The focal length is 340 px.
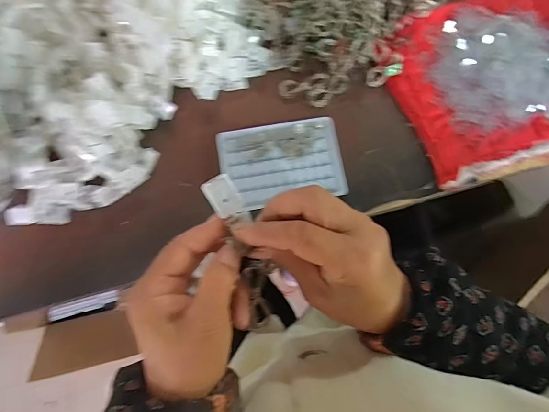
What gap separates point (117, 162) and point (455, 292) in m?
0.346

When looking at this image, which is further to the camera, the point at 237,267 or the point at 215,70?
the point at 215,70

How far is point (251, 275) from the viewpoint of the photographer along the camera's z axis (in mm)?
275

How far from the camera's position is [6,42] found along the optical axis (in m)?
0.367

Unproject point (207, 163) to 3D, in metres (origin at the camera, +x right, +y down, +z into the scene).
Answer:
(-0.079, -0.049, 0.403)

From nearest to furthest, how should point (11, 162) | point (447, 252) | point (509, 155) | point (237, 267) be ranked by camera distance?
point (237, 267) < point (11, 162) < point (509, 155) < point (447, 252)

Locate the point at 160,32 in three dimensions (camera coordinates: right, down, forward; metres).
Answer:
(-0.121, -0.184, 0.364)

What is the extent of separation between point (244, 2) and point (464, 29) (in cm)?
27.2

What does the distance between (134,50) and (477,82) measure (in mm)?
387

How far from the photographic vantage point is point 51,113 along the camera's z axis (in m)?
0.350

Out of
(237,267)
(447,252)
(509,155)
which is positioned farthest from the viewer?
(447,252)

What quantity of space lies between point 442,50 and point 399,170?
163 millimetres

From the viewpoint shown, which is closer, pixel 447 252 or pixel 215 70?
pixel 215 70

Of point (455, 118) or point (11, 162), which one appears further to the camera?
point (455, 118)

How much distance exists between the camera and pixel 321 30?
0.395 meters

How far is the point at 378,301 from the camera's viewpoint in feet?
0.731

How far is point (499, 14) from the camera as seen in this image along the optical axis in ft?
1.403

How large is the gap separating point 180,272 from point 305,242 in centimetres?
8.5

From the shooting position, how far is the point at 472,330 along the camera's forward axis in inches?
9.75

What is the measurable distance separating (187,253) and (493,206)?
0.872m

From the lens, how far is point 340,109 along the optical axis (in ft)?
1.345

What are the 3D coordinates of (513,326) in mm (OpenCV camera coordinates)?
(187, 94, 269)

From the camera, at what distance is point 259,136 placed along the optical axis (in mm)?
392
